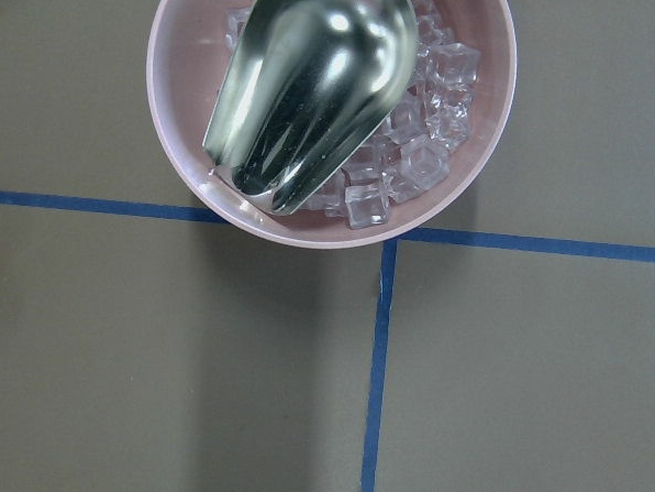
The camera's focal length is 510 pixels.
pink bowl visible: True.
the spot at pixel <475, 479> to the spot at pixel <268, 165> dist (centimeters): 25.5
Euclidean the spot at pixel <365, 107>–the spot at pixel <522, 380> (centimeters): 21.6
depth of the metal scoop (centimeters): 29.0
